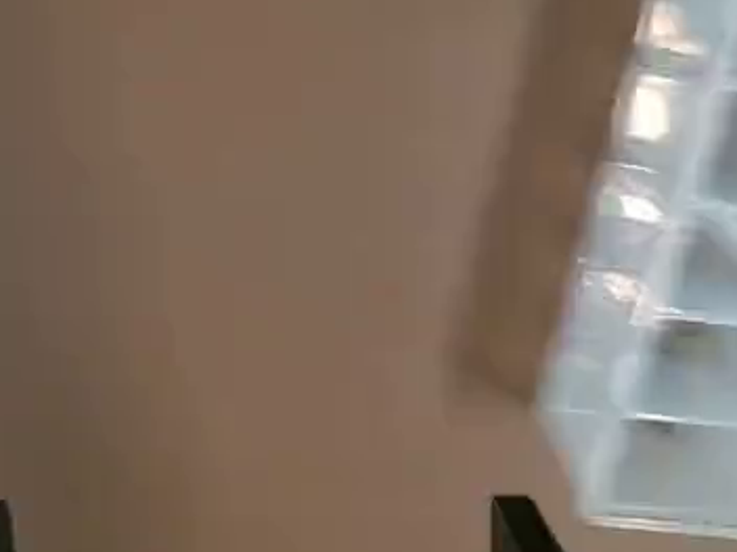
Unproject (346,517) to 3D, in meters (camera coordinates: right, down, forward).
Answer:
(-0.015, 0.158, 0.544)

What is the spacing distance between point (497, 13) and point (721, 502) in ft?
0.941

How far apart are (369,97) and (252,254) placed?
0.112 m

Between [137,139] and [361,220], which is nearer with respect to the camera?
[137,139]

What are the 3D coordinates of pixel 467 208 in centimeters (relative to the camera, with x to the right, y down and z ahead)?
(5.7, -4.0, 47.4)

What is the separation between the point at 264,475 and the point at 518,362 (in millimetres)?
175

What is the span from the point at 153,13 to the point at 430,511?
0.358 m

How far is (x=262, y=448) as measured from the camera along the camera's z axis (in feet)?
1.698

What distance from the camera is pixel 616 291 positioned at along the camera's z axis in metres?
0.459

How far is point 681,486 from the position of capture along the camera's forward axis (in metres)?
0.455

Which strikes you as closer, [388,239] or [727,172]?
[727,172]

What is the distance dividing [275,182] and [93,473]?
222 millimetres

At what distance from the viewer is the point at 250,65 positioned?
0.428 m

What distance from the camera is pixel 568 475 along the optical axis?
21.72 inches

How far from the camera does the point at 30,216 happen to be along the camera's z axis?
44.4 cm

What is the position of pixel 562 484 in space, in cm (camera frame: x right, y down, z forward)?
(12.6, 13.6, 55.4)

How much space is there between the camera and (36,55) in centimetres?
41.2

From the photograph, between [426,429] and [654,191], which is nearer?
[654,191]

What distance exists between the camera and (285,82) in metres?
0.434

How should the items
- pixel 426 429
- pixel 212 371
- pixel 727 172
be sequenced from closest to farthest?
pixel 727 172 < pixel 212 371 < pixel 426 429

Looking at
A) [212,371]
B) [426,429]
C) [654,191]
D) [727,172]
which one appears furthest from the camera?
[426,429]

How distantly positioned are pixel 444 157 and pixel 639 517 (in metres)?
0.217

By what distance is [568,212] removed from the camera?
1.582 feet
